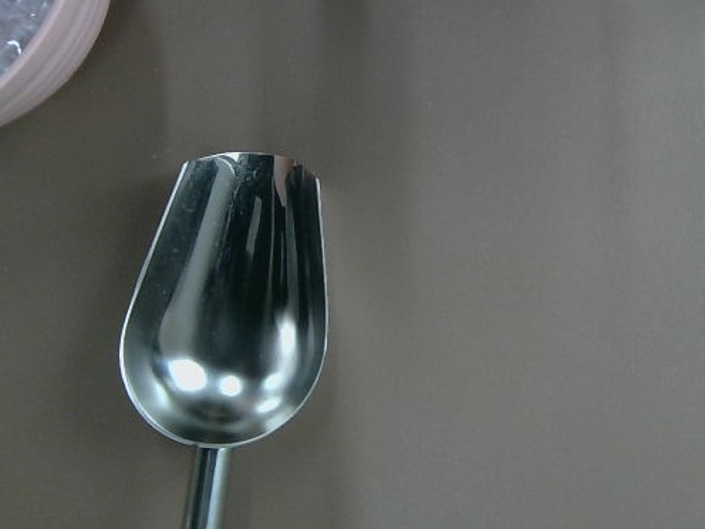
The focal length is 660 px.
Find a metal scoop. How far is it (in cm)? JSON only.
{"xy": [222, 342], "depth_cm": 32.7}
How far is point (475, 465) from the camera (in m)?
0.357
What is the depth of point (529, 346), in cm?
35.8
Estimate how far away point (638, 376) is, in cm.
35.9
